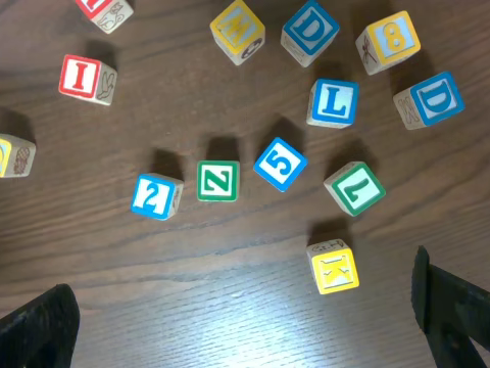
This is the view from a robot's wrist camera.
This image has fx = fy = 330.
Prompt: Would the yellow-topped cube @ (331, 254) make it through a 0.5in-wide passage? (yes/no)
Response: no

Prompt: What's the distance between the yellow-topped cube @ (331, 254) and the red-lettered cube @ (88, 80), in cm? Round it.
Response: about 23cm

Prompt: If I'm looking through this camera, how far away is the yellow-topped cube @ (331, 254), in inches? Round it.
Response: about 10in

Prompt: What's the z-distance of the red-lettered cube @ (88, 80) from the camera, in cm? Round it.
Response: about 25cm

